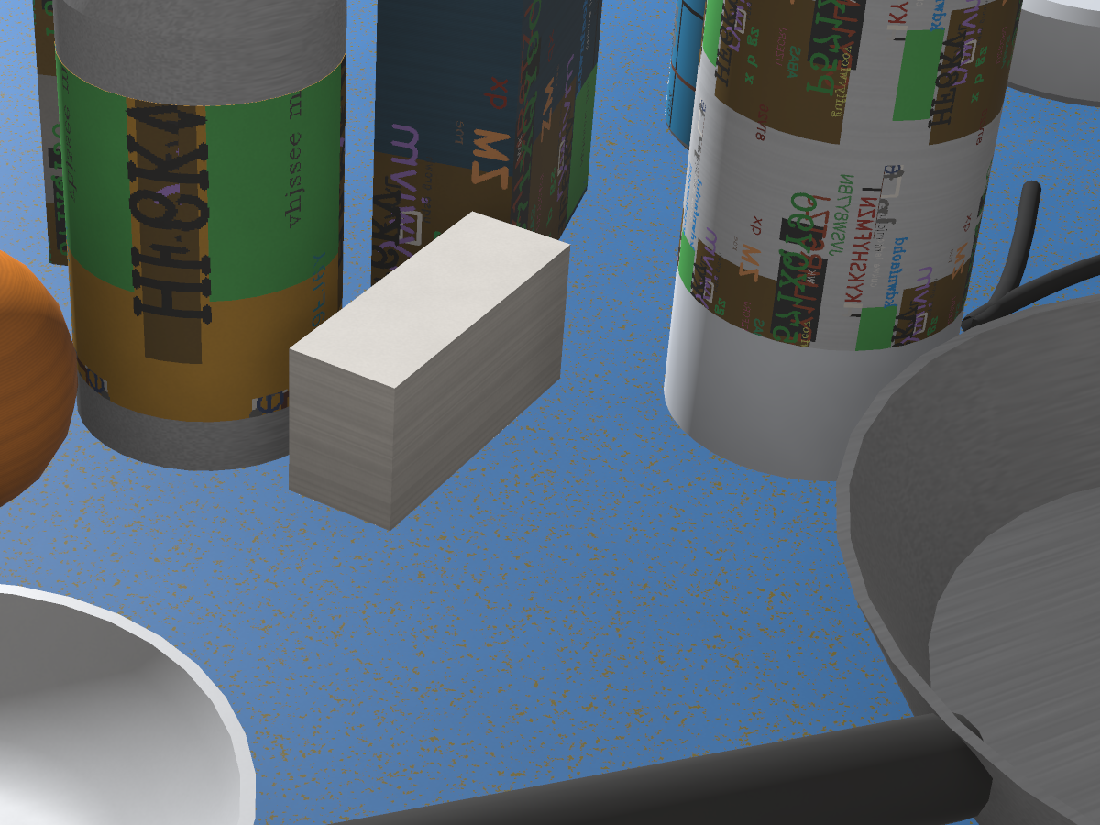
**Question:** Length of the block located at (x=425, y=368)? A rough figure will do.
**Answer:** It's 0.10 meters long.

**Question:** what is distance of the block located at (x=425, y=368) to the camera
A rough figure will do.
**Answer:** It's roughly 0.56 meters from the lens.

